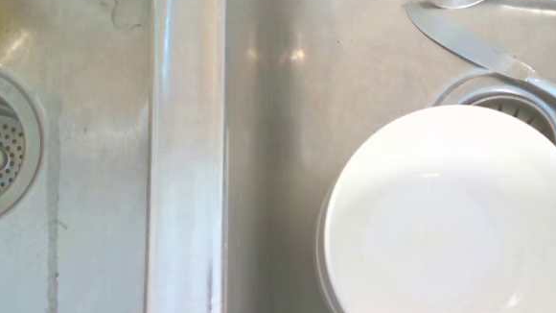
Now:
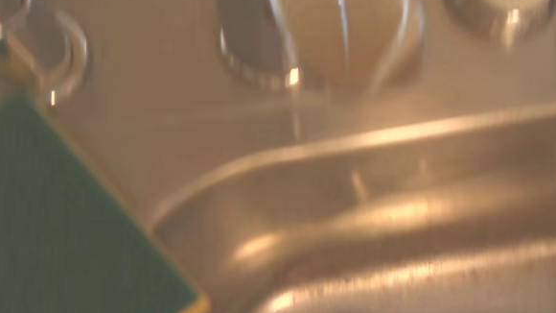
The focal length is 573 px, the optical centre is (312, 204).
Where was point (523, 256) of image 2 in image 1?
out of view
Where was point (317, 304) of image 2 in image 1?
out of view
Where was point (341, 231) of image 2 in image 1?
out of view
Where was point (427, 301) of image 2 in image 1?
out of view
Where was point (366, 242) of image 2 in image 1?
out of view
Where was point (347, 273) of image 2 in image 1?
out of view
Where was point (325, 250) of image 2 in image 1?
out of view
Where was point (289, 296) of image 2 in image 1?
out of view
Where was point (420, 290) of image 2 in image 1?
out of view
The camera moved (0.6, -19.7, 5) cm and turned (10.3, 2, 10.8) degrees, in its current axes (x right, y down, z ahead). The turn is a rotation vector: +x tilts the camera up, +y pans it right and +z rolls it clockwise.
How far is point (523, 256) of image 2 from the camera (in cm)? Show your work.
In image 1: out of view, so can't triangulate
Depth by eye ≈ 41.9 cm
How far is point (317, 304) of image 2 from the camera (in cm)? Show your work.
In image 1: out of view, so can't triangulate
Depth by eye ≈ 40.4 cm
